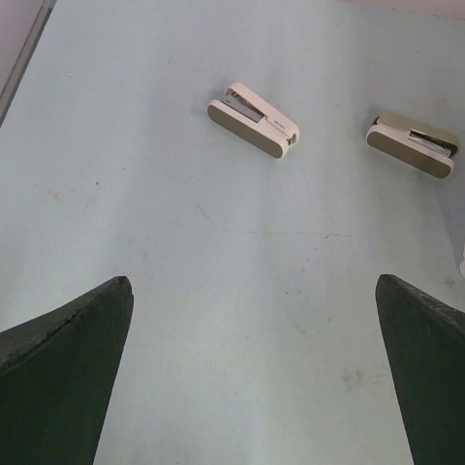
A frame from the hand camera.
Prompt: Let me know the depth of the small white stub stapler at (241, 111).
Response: The camera is 0.472 m from the small white stub stapler at (241, 111).

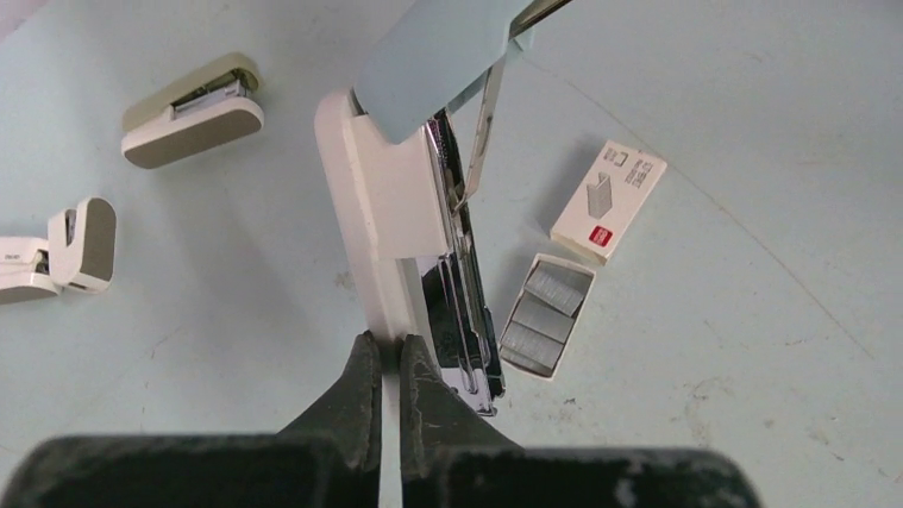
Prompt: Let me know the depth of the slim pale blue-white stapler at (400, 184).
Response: The camera is 0.123 m from the slim pale blue-white stapler at (400, 184).

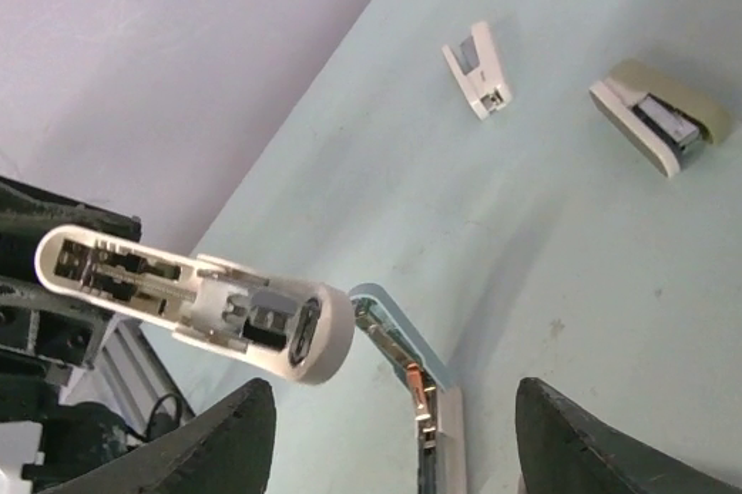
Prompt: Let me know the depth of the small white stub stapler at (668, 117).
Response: The camera is 0.421 m from the small white stub stapler at (668, 117).

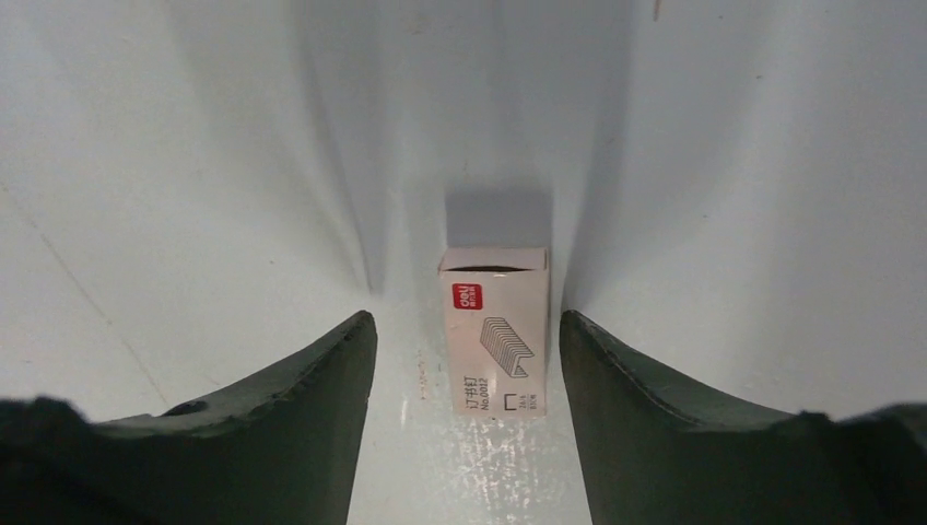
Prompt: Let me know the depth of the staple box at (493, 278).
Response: The camera is 0.134 m from the staple box at (493, 278).

